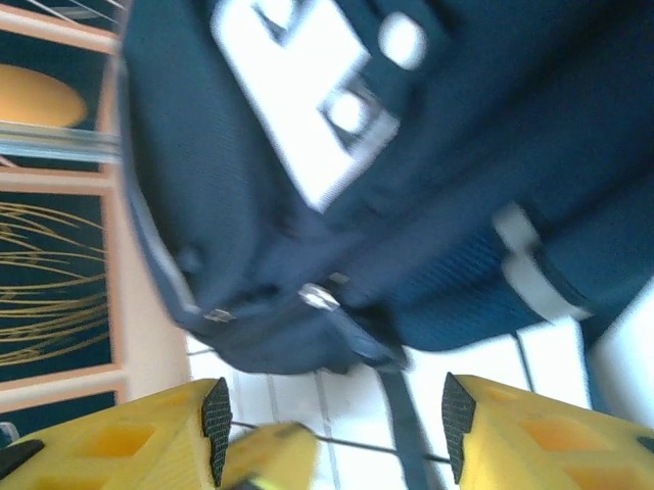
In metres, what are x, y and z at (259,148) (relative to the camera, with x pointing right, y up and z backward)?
(-0.033, 0.049, -0.196)

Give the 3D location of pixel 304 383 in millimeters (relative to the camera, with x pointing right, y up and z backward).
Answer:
(-21, -126, -380)

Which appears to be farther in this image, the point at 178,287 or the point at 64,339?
the point at 64,339

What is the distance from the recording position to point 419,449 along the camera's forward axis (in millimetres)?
259

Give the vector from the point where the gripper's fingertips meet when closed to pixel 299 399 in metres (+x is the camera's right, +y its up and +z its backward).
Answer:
(-0.028, -0.110, -0.294)

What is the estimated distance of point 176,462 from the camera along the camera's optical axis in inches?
2.57

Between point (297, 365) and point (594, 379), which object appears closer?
point (594, 379)

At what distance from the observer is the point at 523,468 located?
5.6cm

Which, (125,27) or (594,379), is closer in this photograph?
(594,379)

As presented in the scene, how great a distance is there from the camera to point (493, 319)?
0.512 feet

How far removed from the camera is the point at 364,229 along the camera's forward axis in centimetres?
17.1

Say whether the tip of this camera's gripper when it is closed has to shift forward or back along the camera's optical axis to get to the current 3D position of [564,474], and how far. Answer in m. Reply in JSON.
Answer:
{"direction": "back", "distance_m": 0.038}

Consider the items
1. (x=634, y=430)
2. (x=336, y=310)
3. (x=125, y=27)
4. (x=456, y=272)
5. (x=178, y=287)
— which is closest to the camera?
(x=634, y=430)

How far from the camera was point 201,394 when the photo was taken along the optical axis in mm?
80

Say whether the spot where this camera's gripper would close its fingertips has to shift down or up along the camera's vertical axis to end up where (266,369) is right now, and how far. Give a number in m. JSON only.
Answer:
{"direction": "down", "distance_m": 0.045}

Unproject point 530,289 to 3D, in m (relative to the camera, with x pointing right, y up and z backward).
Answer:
(0.070, -0.014, -0.138)

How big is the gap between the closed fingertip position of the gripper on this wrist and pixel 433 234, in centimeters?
8.2

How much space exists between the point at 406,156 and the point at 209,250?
122mm

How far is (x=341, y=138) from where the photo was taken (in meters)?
0.163

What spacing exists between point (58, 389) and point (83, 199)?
12.86 inches

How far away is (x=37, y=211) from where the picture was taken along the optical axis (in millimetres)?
684

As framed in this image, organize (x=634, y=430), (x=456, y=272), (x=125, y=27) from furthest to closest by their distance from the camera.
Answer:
(x=125, y=27) > (x=456, y=272) > (x=634, y=430)

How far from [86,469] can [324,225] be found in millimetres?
135

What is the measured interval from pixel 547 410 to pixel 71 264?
0.779 m

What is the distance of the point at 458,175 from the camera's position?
13.9 centimetres

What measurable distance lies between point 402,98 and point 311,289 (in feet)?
0.315

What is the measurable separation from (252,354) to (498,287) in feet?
0.518
